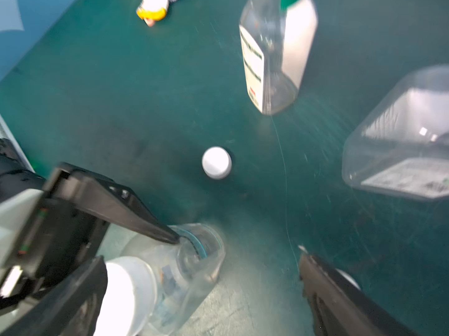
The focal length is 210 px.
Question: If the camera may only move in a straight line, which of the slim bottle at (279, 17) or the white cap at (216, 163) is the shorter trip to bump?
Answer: the slim bottle

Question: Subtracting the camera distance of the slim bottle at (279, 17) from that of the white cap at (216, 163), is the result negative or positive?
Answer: positive

